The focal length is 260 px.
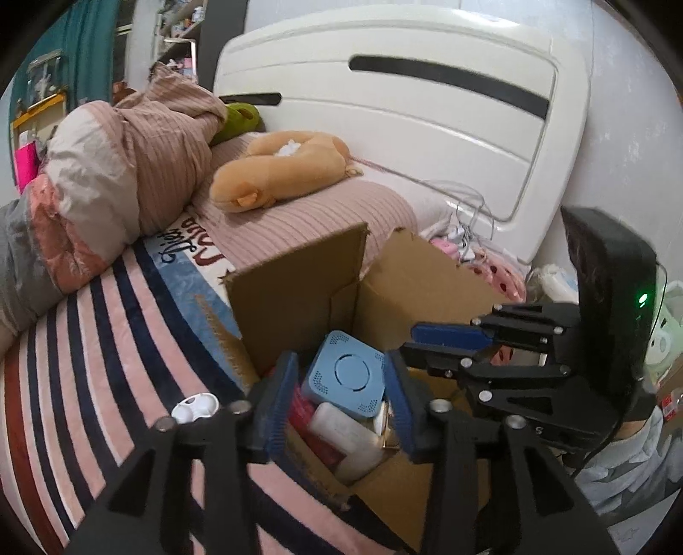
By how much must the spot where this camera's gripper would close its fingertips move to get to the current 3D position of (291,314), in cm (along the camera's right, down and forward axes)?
(-4.4, -1.2, 10.3)

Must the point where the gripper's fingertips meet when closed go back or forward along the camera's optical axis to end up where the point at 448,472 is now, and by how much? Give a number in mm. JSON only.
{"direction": "back", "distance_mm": 79}

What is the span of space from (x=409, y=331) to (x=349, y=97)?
66.9 cm

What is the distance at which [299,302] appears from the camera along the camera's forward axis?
0.230m

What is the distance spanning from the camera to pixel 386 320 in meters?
0.264

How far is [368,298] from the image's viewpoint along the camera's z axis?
0.269 metres

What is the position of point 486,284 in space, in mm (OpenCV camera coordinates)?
(124, -5, 198)

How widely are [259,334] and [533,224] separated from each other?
22.42 inches

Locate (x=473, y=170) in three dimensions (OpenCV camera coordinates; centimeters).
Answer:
(29.6, -26.5, 48.9)

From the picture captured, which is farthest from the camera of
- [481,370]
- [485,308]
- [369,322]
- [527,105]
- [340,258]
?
[527,105]

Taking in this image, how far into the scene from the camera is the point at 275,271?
190 mm

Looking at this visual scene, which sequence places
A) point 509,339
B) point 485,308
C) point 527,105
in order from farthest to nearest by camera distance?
point 527,105, point 485,308, point 509,339

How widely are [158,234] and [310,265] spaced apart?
51.8cm

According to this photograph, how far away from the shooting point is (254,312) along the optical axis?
201mm

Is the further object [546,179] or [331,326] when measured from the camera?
[546,179]

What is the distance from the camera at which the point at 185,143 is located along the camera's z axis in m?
0.407

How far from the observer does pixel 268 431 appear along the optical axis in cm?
7.2

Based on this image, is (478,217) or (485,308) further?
(478,217)

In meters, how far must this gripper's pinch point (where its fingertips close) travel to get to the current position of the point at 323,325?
0.148

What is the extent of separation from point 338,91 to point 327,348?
27.98 inches

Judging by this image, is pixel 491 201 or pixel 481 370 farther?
pixel 491 201

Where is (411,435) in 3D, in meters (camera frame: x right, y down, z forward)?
(0.023, 0.047, 0.074)

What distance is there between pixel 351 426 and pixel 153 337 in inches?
12.07

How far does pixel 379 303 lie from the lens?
260 millimetres

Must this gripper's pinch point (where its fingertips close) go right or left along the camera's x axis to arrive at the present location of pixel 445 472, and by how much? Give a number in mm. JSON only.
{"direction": "right", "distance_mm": 27}

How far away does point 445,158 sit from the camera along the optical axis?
0.518 meters

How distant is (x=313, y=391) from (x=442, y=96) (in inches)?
24.98
